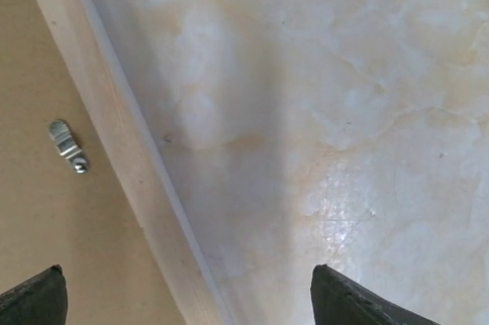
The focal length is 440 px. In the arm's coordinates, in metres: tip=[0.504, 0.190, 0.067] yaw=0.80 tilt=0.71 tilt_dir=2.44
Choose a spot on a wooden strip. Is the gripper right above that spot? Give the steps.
Wooden strip: pixel (100, 75)
Where the gripper would land: (195, 247)
Error right in the image ≈ -0.038 m
Error up in the image ≈ 0.071 m
Image right, in the arm's axes = (cos(yaw), sin(yaw)) = (cos(0.80), sin(0.80)) = (0.697, 0.717)
Image up, in the arm's axes = (-sin(yaw), cos(yaw)) = (-0.717, 0.697)
Move = error right × image right + error up × image up = -0.038 × (0.697, 0.717) + 0.071 × (-0.717, 0.697) = (-0.077, 0.022) m
New position = tip + move = (0.504, 0.190) + (-0.077, 0.022) = (0.427, 0.212) m
Distance to move = √((-0.077)² + 0.022²) = 0.080 m
Lined up (within 0.02 m)? 0.080 ≥ 0.02, so no
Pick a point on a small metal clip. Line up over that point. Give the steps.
Small metal clip: pixel (70, 150)
Where the gripper would land: (195, 247)
Error right in the image ≈ -0.053 m
Error up in the image ≈ 0.040 m
Image right, in the arm's axes = (cos(yaw), sin(yaw)) = (cos(0.80), sin(0.80)) = (0.697, 0.717)
Image up, in the arm's axes = (-sin(yaw), cos(yaw)) = (-0.717, 0.697)
Move = error right × image right + error up × image up = -0.053 × (0.697, 0.717) + 0.040 × (-0.717, 0.697) = (-0.066, -0.010) m
New position = tip + move = (0.504, 0.190) + (-0.066, -0.010) = (0.438, 0.180) m
Distance to move = √((-0.066)² + (-0.010)²) = 0.067 m
Lined up to begin with (within 0.02 m)? 0.067 ≥ 0.02, so no
